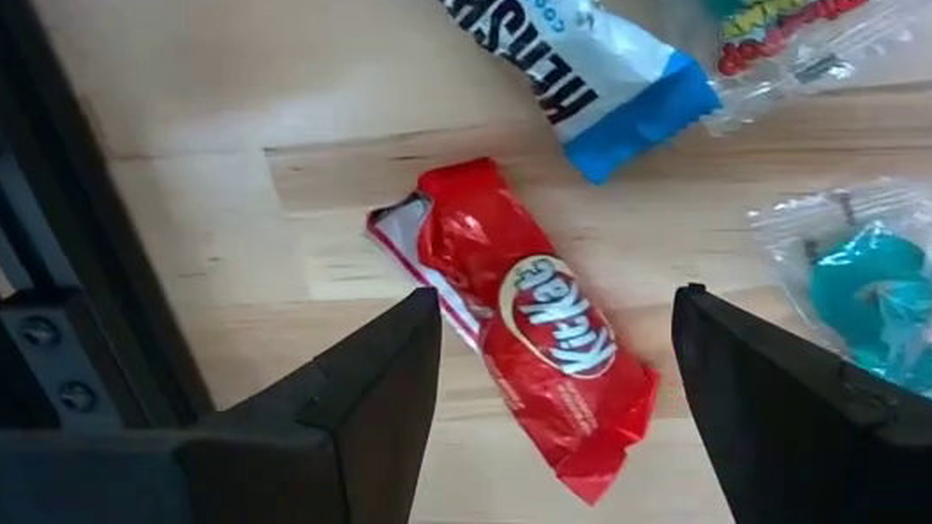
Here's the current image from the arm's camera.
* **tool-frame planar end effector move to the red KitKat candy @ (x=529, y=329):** Left 5 mm; down 12 mm
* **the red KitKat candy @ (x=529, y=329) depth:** 125 mm
